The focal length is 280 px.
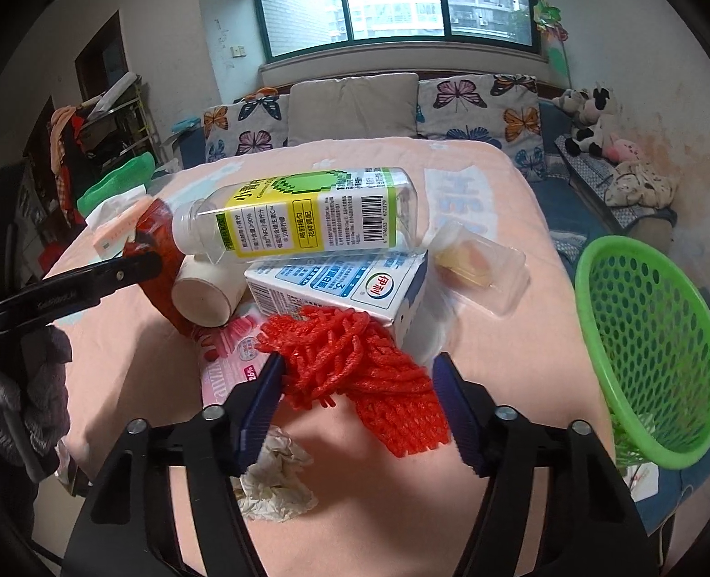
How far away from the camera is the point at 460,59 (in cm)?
127.9

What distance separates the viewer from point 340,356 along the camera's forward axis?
0.376 feet

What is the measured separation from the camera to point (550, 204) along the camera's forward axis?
83.8cm

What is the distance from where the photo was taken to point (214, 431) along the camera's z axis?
0.217ft

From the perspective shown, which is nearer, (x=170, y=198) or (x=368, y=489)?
(x=368, y=489)

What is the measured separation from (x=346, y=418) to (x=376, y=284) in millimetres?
85

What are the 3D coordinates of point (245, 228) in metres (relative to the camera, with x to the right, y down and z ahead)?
(-0.065, -0.035, 0.153)

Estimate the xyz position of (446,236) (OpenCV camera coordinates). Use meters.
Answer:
(0.072, -0.041, 0.212)

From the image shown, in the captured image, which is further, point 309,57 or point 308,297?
point 309,57

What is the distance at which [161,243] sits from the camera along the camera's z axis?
16.9 cm

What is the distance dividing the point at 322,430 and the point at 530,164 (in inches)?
49.35

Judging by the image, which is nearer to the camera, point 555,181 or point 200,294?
point 200,294

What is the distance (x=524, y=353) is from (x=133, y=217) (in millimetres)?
611

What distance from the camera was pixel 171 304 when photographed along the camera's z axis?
0.619 ft

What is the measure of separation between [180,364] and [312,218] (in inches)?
6.73

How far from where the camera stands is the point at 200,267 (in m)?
0.176

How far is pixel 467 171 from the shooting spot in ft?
1.240

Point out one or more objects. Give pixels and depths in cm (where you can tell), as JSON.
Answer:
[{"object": "white milk carton", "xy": [339, 288], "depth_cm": 15.7}, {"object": "pink wrapper", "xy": [230, 356], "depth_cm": 16.6}, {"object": "clear bottle", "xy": [303, 215]}]
